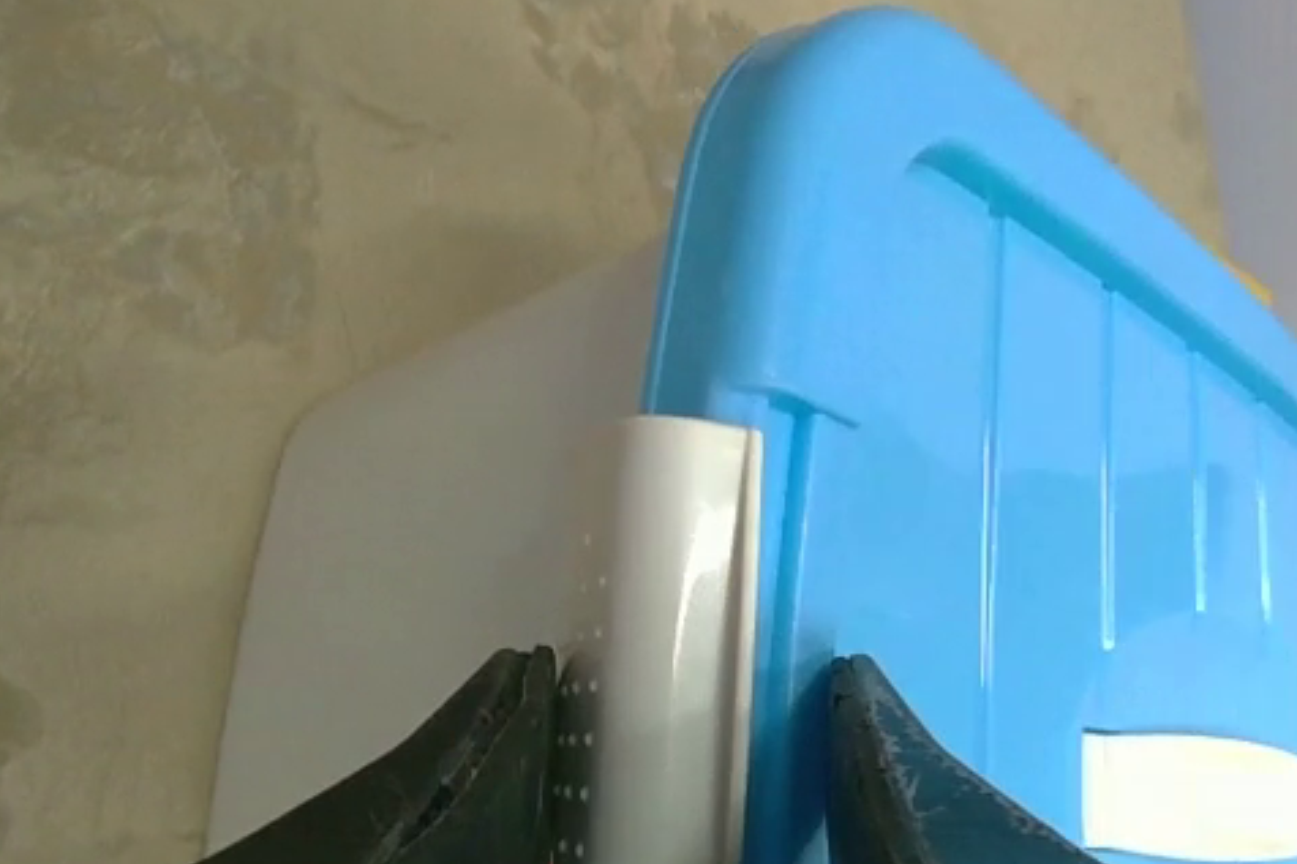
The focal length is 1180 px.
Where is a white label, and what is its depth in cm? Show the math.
Pixel: (1192, 797)
Endpoints: (1204, 737), (1204, 859)
Size in pixels = 859 − 737 = 122 px
Real size ≈ 2.4 cm
Depth = focal length × real size / size in pixels = 1180 × 2.4 / 122 = 23.2 cm
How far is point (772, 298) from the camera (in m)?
0.145
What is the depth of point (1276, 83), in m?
0.845
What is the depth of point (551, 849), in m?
0.127
